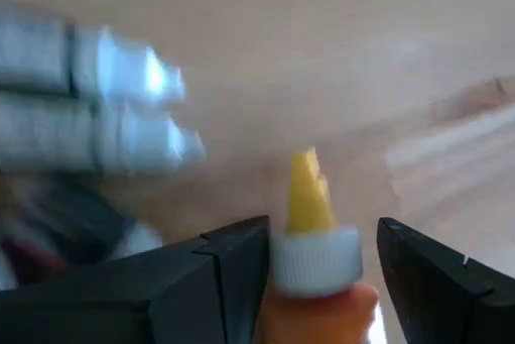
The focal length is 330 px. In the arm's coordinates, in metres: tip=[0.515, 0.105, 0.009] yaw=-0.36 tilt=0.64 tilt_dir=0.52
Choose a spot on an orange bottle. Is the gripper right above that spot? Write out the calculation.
Orange bottle: pixel (312, 284)
Spot straight below the gripper: (328, 230)
Error right in the image ≈ -0.014 m
Error up in the image ≈ -0.014 m
Image right, in the arm's axes = (cos(yaw), sin(yaw)) = (cos(-0.36), sin(-0.36)) = (0.936, -0.352)
Image up, in the arm's axes = (-sin(yaw), cos(yaw)) = (0.352, 0.936)
Move = error right * image right + error up * image up = -0.014 * (0.936, -0.352) + (-0.014) * (0.352, 0.936) = (-0.018, -0.008) m
Goal = tip + move = (0.515, 0.105) + (-0.018, -0.008) = (0.497, 0.097) m
Length of the move = sqrt((-0.018)^2 + (-0.008)^2) = 0.01970 m
Lined up (within 0.02 m)? 0.01970 < 0.02, so yes
